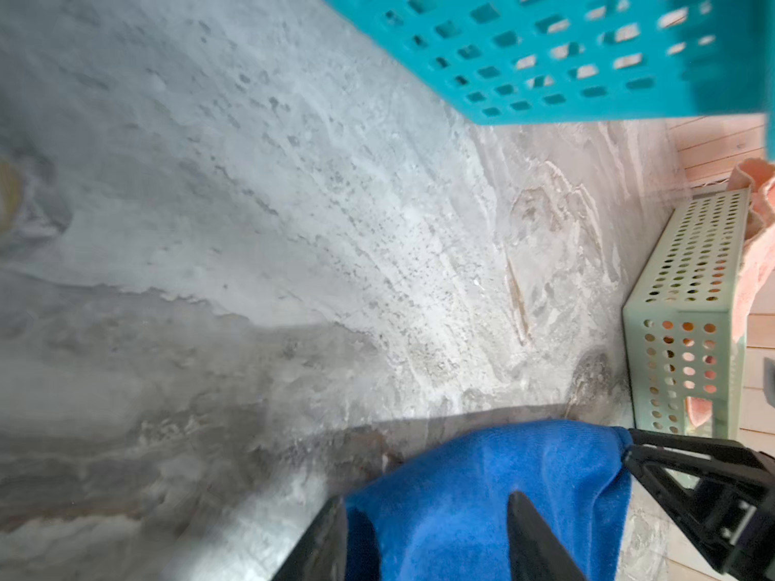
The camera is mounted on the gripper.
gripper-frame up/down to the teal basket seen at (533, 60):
up by 10.6 cm
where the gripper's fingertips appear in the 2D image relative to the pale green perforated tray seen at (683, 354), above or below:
below
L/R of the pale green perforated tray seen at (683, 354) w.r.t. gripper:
right
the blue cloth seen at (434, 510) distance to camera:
12.6 cm
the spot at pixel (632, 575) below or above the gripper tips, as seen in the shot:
below
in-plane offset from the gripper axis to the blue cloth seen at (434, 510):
right by 0.4 cm; down by 2.8 cm
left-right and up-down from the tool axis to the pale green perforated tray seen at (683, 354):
right by 24.0 cm; down by 8.4 cm
